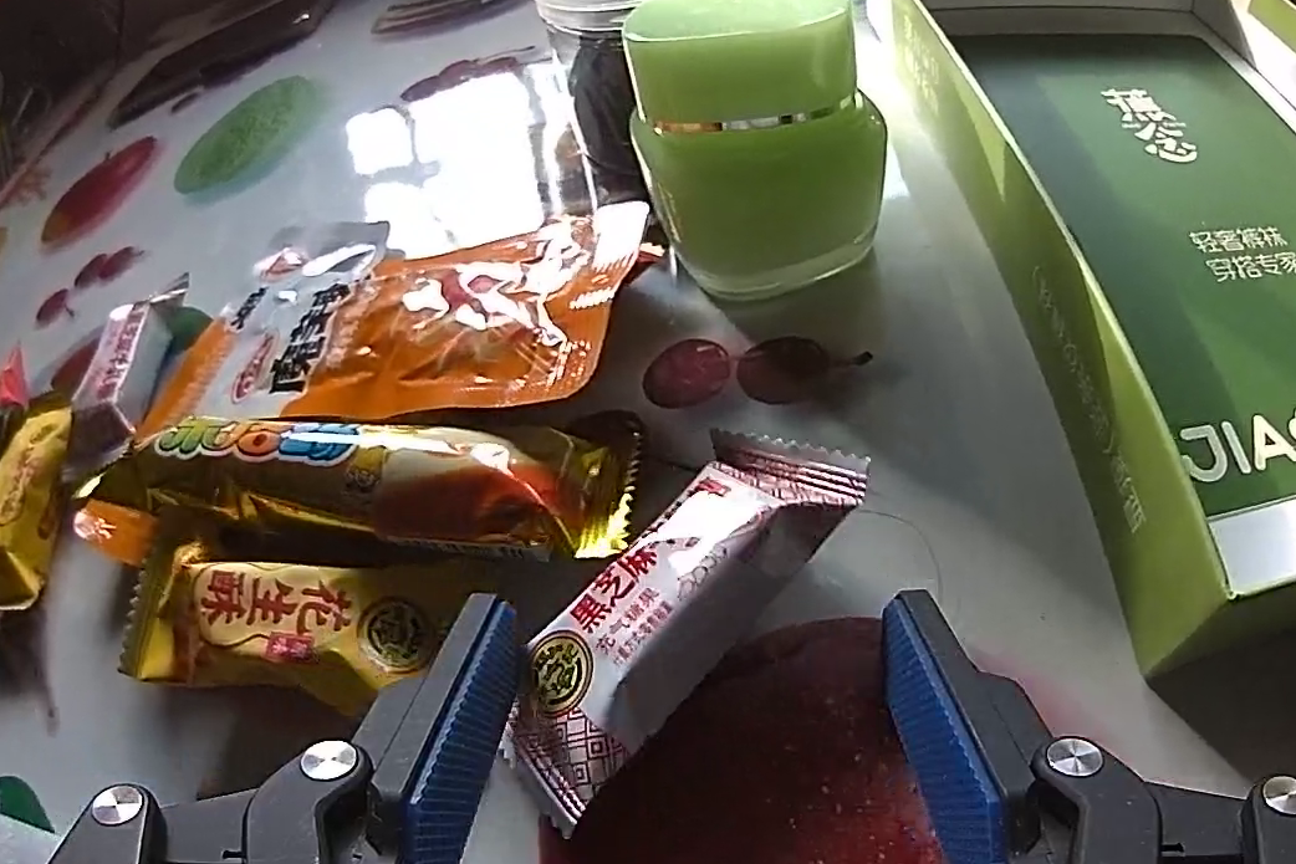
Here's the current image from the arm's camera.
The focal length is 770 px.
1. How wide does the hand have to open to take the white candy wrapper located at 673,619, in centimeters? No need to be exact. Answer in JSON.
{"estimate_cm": 2}
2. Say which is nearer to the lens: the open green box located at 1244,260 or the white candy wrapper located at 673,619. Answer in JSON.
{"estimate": "white candy wrapper"}
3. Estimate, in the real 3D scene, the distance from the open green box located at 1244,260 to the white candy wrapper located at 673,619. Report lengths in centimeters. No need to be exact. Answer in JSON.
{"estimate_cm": 17}
